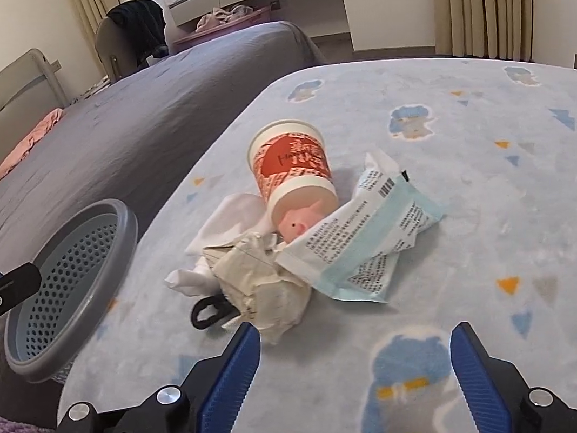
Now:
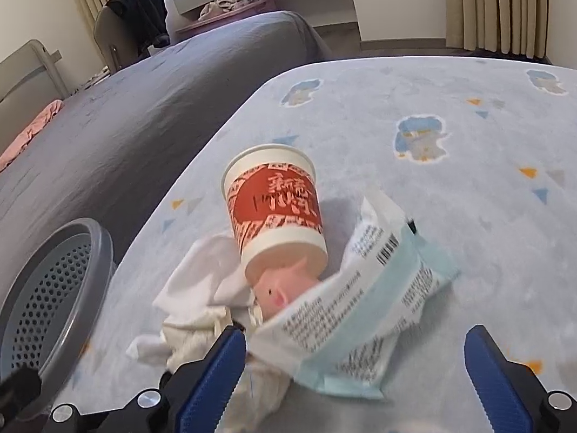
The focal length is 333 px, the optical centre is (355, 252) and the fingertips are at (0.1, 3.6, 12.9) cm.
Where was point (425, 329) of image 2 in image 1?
[419, 255]
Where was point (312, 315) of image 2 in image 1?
[330, 232]
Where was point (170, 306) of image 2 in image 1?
[204, 245]
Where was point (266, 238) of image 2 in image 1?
[290, 184]
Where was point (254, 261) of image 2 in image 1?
[279, 203]
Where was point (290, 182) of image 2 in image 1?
[307, 146]
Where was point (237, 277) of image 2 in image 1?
[263, 222]
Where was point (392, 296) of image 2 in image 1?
[392, 221]
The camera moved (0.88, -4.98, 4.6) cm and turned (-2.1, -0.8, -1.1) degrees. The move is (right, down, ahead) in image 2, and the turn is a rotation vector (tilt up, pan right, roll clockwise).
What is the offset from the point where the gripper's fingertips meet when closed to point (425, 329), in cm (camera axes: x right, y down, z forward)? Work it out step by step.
Match in image 1: (419, 255)
Lens distortion: small
Corrected for the turn = (419, 255) rotated by (2.1, 0.8, 1.1) degrees = (424, 244)
Parallax in y = 244 − 329 = -85 px
Pixels from centre = 244 − 252 = -8 px
Depth = (focal length × move down − pixels from centre × move ahead) ÷ parallax = (333 × (-4.98) − (-8) × 4.6) ÷ (-85) = (-1658.34 − (-36.8)) ÷ (-85) = -1621.54 ÷ (-85) = 19.1 cm
Right of the camera = (x − centre x) × depth ÷ focal length = (425 − 355) × 19.1 ÷ 333 = 4.0 cm
Down from the camera = (y − centre y) × depth ÷ focal length = (329 − 252) × 19.1 ÷ 333 = 4.4 cm
Offset = (right, down, depth) − fingertips = (4.0, 4.4, 19.1) − (0.1, 3.6, 12.9) = (3.9, 0.8, 6.2) cm
If I closed now, would that point be between the fingertips? no
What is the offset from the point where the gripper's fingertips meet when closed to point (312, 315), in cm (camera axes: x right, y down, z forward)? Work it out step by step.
Match in image 1: (330, 232)
Lens distortion: small
Corrected for the turn = (330, 232) rotated by (2.1, 0.8, 1.1) degrees = (335, 219)
Parallax in y = 219 − 315 = -96 px
Pixels from centre = 219 − 252 = -33 px
Depth = (focal length × move down − pixels from centre × move ahead) ÷ parallax = (333 × (-4.98) − (-33) × 4.6) ÷ (-96) = (-1658.34 − (-151.8)) ÷ (-96) = -1506.54 ÷ (-96) = 15.7 cm
Right of the camera = (x − centre x) × depth ÷ focal length = (312 − 355) × 15.7 ÷ 333 = -2.0 cm
Down from the camera = (y − centre y) × depth ÷ focal length = (315 − 252) × 15.7 ÷ 333 = 3.0 cm
Offset = (right, down, depth) − fingertips = (-2.0, 3.0, 15.7) − (0.1, 3.6, 12.9) = (-2.1, -0.6, 2.8) cm
If I closed now, would that point be between the fingertips? no
